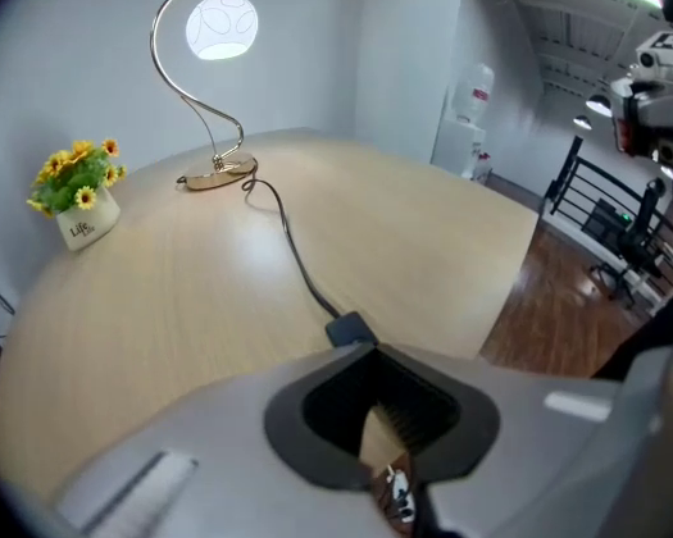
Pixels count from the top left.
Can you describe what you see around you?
I'm over a light wooden table with a curvy gold lamp and a white pot of yellow flowers on it, and a dark cable runs from the lamp towards my gripper. Beyond the table there is a water dispenser by a pale wall. On the right are a reddish-brown wood floor, a black railing and an office chair.
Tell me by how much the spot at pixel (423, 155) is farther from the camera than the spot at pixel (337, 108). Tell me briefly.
That's about 0.260 metres.
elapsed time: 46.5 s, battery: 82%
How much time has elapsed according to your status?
46.5 s
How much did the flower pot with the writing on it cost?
Can't tell from the photo.
